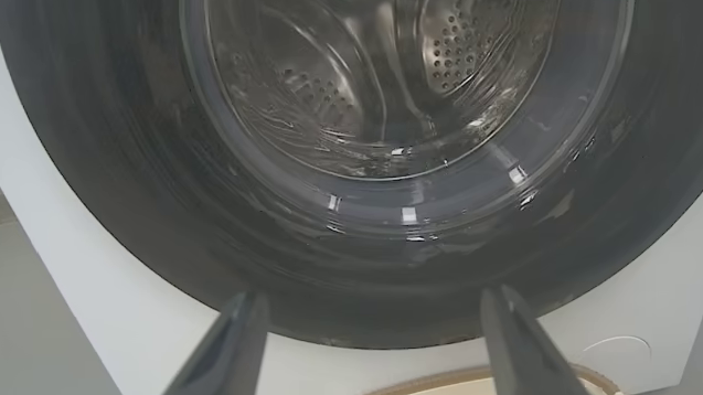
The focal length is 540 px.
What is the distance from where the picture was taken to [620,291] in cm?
50.5

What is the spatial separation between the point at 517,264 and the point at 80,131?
0.320 metres

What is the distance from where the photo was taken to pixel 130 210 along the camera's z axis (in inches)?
14.76

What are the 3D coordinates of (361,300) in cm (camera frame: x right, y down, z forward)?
(0.8, 8.2, 43.3)

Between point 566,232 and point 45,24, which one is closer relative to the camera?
point 45,24

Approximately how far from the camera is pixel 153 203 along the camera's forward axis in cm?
37.8

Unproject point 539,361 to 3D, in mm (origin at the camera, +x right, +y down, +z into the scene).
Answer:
(30, 26, 85)

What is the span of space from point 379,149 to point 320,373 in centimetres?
21.8

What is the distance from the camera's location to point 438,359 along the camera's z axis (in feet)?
1.708

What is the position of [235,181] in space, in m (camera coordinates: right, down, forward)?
(-0.082, -0.011, 0.398)

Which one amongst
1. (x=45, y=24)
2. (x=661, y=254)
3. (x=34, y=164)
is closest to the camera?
(x=45, y=24)

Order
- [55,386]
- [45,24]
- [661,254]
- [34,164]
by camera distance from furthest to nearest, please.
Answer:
[55,386]
[661,254]
[34,164]
[45,24]

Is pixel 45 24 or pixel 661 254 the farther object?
pixel 661 254

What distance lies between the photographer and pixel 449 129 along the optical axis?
45.0cm

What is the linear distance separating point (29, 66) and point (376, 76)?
0.226m

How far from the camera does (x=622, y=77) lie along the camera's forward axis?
0.365m

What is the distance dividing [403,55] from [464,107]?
69 mm

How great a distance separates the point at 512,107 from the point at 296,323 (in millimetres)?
245

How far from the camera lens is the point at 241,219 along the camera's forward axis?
0.403 m

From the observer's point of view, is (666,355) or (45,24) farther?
(666,355)

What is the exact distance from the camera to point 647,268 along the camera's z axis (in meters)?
0.493

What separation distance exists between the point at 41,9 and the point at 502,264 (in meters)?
0.347

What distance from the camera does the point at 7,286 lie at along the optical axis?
0.971 m
